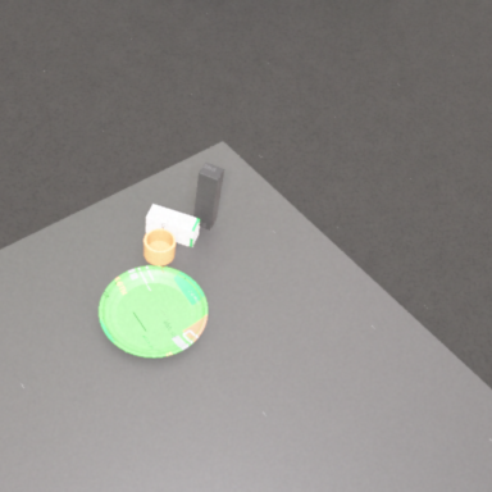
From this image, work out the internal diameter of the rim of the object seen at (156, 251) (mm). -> 35
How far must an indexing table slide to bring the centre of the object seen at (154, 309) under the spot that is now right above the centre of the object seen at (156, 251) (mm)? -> 95
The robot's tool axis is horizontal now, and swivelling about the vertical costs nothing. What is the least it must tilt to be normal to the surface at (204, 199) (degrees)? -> 0
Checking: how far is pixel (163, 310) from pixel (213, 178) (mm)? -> 177
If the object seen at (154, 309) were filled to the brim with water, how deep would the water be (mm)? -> 9
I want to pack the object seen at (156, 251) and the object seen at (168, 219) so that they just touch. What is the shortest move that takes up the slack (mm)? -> 6
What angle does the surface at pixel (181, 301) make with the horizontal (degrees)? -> 2
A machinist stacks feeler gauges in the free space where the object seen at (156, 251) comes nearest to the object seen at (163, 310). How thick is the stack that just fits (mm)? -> 9
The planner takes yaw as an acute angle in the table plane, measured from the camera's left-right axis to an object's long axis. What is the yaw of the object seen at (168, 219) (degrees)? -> 16
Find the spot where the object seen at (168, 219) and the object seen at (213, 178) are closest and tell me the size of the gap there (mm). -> 14
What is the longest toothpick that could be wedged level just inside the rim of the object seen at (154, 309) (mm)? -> 124
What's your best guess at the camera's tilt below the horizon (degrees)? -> 51
